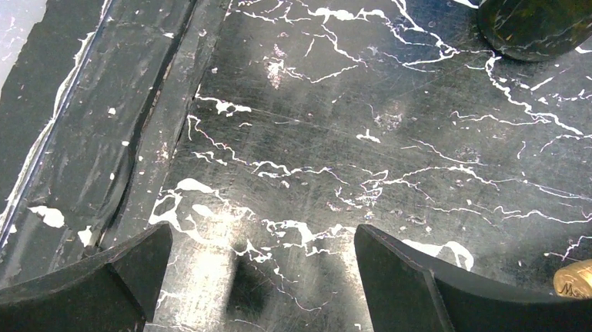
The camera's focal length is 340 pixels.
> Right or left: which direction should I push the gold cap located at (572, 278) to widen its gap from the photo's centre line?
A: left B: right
B
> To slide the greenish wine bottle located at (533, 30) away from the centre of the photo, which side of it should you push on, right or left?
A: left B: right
A
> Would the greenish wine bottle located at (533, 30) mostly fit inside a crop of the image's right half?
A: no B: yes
B
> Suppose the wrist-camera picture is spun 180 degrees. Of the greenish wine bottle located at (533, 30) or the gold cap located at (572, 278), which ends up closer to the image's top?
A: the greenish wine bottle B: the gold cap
B
